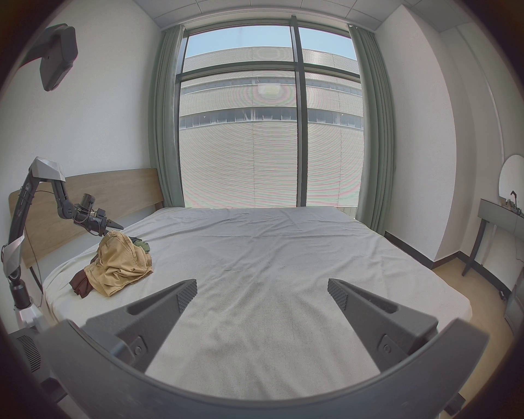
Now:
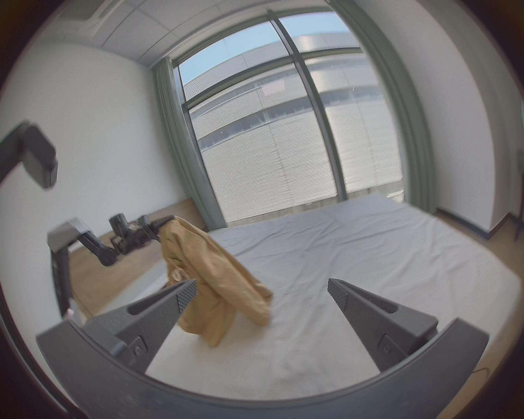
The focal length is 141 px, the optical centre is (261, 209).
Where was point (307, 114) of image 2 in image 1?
[291, 125]
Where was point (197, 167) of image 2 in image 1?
[171, 140]
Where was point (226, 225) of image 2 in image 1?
[184, 206]
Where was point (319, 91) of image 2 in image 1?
[309, 106]
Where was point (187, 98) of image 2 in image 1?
[184, 70]
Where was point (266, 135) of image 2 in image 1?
[247, 130]
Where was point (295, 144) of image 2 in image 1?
[270, 146]
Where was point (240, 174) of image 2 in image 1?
[211, 159]
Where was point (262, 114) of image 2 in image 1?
[250, 111]
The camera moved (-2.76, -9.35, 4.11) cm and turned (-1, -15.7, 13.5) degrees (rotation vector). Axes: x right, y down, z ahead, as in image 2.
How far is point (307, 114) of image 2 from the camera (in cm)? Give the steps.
In image 1: (291, 125)
Lens distortion: too large to triangulate
Estimated depth ≈ 125.5 cm
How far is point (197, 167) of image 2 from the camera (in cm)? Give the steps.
In image 1: (171, 140)
Lens distortion: too large to triangulate
Estimated depth ≈ 146.4 cm
